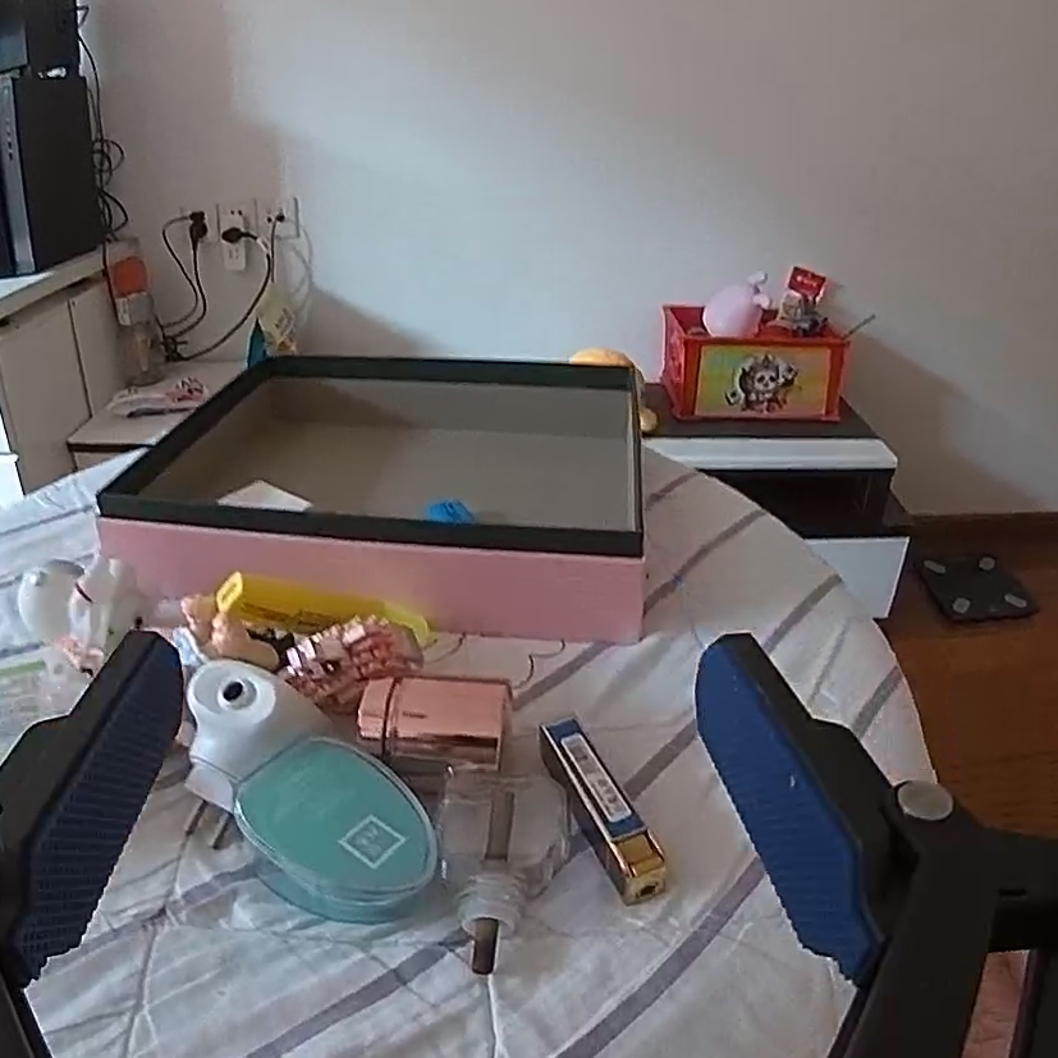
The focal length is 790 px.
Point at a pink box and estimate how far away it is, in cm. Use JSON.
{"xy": [537, 448], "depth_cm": 55.7}
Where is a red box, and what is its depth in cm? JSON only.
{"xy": [772, 374], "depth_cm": 134.4}
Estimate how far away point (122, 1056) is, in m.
0.168
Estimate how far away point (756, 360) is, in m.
1.340
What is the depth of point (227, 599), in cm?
31.1
